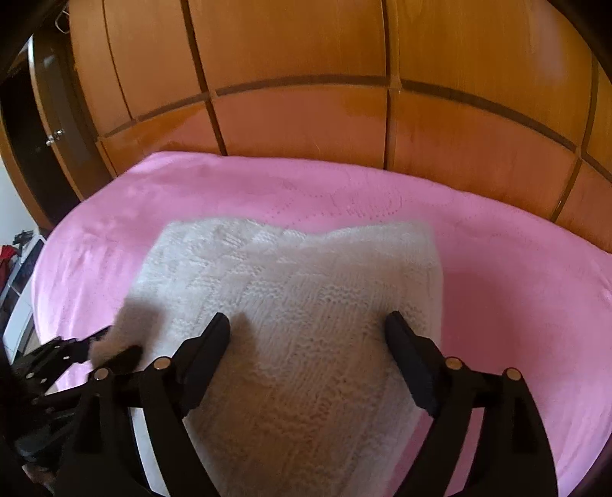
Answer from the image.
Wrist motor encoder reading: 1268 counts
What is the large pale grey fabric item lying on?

It is lying on a pink cloth-covered surface.

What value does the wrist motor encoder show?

1268 counts

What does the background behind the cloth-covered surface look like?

It is a brown panelled backing with dark lines between the panels.

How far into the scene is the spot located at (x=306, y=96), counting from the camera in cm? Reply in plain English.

Relative to the camera, the spot located at (x=306, y=96) sits at a depth of 36.4 cm.

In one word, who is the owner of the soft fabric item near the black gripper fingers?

Unknown

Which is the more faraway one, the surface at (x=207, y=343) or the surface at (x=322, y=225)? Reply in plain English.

Depth comparison of the surface at (x=207, y=343) and the surface at (x=322, y=225): the farther is the surface at (x=322, y=225).

